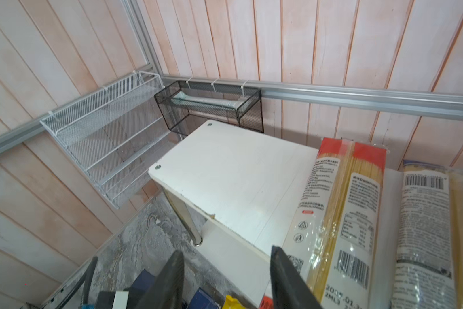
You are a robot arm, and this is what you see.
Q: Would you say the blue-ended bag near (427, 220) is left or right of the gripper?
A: Right.
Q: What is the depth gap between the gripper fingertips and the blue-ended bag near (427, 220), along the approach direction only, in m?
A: 0.081m.
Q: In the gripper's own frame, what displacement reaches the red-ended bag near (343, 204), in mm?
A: 143mm to the right, 67mm down, 111mm forward.
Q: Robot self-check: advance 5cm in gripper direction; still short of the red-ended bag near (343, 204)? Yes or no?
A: Yes.
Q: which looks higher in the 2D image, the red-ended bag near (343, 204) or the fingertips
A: The red-ended bag near (343, 204).
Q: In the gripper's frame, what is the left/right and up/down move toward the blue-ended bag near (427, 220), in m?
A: 0.209m to the right, 0.061m down.
